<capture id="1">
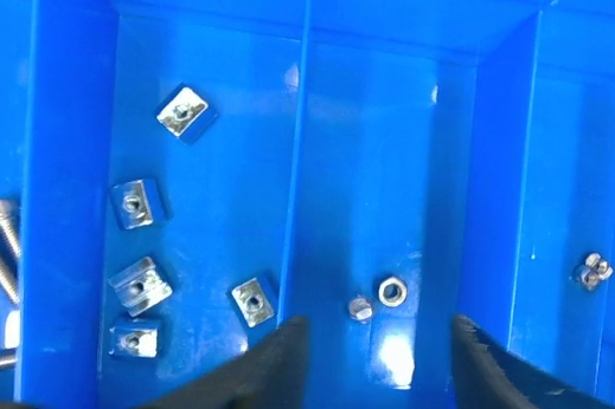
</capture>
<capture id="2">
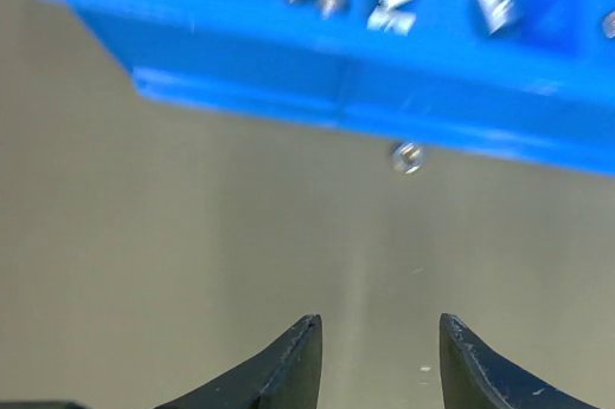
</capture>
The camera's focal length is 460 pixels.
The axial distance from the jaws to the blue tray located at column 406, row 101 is 8.0 centimetres.
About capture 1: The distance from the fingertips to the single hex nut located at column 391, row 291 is 7.0 centimetres.
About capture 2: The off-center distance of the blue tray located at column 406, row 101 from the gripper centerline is 1.0 centimetres right.
